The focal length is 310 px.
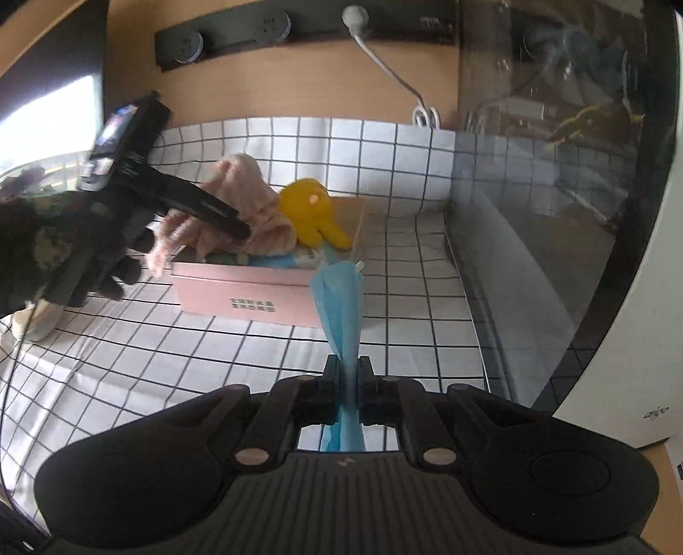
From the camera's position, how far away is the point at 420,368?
0.260 metres

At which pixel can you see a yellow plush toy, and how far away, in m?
(311, 209), 0.376 m

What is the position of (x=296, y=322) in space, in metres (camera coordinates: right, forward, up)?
(-0.047, 0.303, -0.032)

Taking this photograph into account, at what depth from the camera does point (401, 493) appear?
46 mm

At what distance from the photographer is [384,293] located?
351 millimetres

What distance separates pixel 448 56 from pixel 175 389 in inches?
20.27

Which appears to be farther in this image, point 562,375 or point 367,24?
point 367,24

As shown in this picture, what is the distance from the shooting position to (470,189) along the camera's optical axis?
1.029 feet

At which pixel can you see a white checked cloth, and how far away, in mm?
(170, 354), 273 mm

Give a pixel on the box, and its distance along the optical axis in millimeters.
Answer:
(247, 294), 295 millimeters

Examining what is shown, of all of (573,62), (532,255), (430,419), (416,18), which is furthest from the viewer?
(416,18)

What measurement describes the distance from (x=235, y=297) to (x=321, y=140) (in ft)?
0.817

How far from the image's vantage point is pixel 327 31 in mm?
341

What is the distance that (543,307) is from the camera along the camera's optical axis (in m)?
0.158

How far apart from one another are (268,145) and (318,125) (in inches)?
3.31

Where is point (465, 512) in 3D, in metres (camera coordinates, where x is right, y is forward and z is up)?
(0.020, 0.041, -0.037)

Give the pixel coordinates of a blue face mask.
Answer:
(341, 294)

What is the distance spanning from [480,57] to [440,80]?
13.2cm

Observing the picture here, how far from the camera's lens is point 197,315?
0.322m

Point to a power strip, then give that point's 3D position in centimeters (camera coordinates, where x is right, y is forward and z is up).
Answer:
(298, 30), at (-6.8, 34.0, 36.8)

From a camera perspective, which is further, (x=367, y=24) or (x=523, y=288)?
(x=367, y=24)

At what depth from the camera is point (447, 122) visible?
0.380 m

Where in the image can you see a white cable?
(384, 64)
